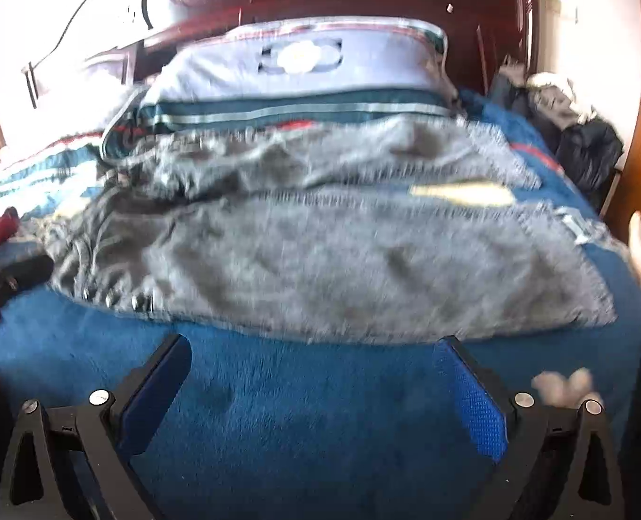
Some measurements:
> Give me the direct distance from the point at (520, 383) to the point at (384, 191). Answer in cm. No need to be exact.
23
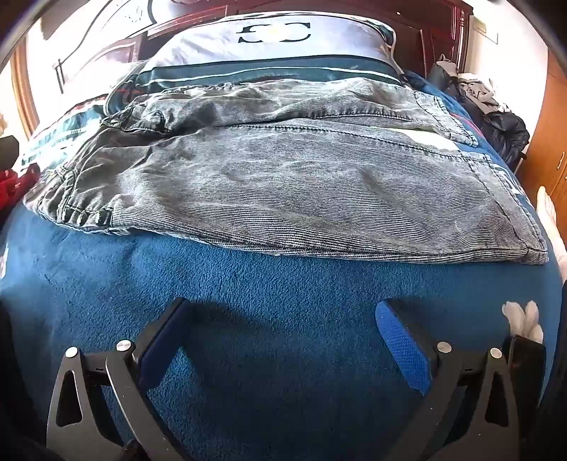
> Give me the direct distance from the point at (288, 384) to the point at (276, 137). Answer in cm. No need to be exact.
21
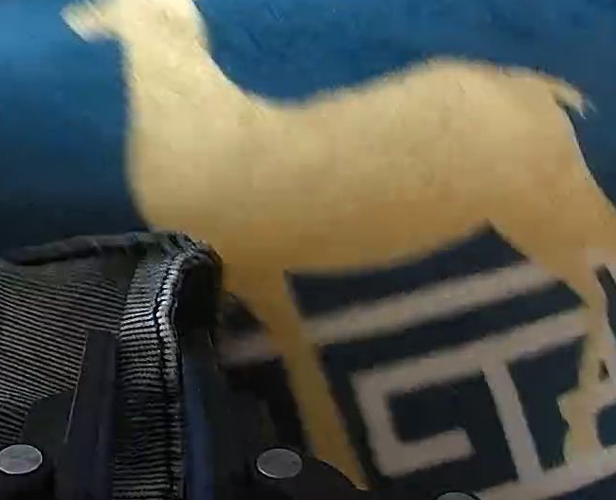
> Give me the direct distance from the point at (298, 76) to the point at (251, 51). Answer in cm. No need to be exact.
2
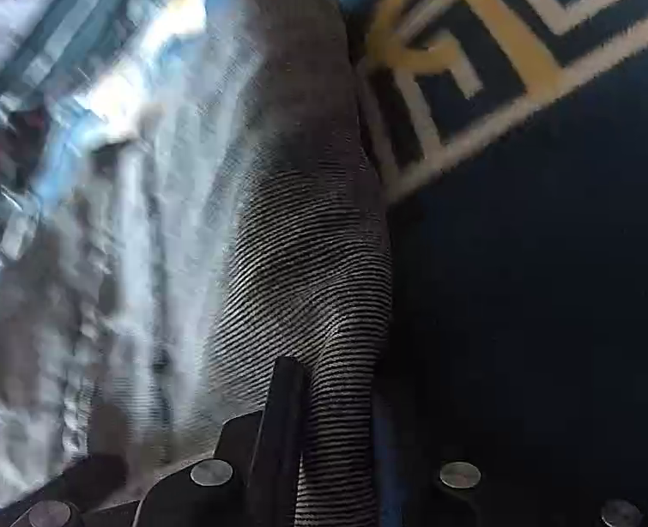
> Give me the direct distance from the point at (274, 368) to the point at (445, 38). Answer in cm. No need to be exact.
11
